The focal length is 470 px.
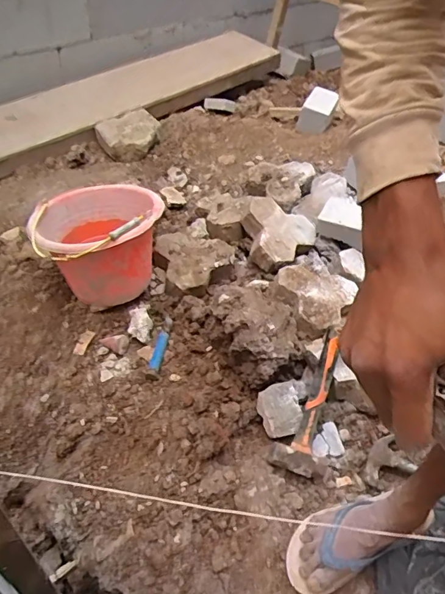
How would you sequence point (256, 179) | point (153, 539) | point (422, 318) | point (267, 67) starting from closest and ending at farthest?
point (422, 318) → point (153, 539) → point (256, 179) → point (267, 67)

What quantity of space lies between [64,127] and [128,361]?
107.7 centimetres

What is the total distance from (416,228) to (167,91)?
180.0cm

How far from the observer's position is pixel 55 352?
3.462ft

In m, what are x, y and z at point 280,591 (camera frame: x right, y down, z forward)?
(0.093, 0.470, 0.756)

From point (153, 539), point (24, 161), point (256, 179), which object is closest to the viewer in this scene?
point (153, 539)

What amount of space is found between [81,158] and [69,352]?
81.2cm

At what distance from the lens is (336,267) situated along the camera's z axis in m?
1.151

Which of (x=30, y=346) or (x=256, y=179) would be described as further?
(x=256, y=179)

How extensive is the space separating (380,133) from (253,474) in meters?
0.691

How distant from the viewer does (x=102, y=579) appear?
808mm

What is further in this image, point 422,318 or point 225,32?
point 225,32

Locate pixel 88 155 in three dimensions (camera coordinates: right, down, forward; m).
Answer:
(-0.458, -0.481, 1.614)

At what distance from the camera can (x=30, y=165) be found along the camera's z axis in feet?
4.975

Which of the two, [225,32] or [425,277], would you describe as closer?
[425,277]

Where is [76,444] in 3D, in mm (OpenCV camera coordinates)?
(-290, 293, 941)

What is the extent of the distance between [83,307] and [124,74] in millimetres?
1205

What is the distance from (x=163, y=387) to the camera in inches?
37.45

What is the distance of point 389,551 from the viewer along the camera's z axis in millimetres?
776

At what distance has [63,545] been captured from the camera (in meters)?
0.870

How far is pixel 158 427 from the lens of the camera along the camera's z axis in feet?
2.998

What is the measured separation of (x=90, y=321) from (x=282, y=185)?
2.120 ft

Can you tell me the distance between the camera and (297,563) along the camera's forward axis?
0.772m
